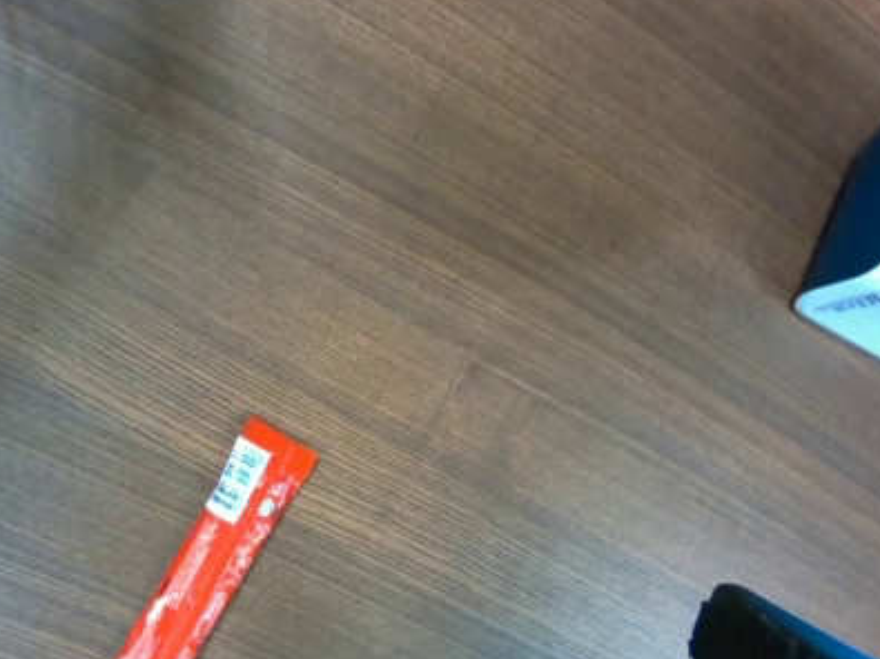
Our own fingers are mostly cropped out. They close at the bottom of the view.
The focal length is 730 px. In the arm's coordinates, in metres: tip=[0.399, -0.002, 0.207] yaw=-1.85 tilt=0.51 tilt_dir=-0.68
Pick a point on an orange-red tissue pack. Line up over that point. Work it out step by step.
Orange-red tissue pack: at (272, 461)
Spot straight below the gripper: (227, 455)
Error right in the image ≈ 0.020 m
Error up in the image ≈ -0.003 m
Image right, in the arm's axes = (cos(yaw), sin(yaw)) = (cos(-1.85), sin(-1.85)) = (-0.276, -0.961)
Image up, in the arm's axes = (-sin(yaw), cos(yaw)) = (0.961, -0.276)
Move = error right × image right + error up × image up = 0.020 × (-0.276, -0.961) + (-0.003) × (0.961, -0.276) = (-0.008, -0.018) m
Goal = tip + move = (0.399, -0.002) + (-0.008, -0.018) = (0.391, -0.020) m
Distance to move = √((-0.008)² + (-0.018)²) = 0.01970 m
Lined up already (within 0.02 m)? 0.01970 < 0.02, so yes
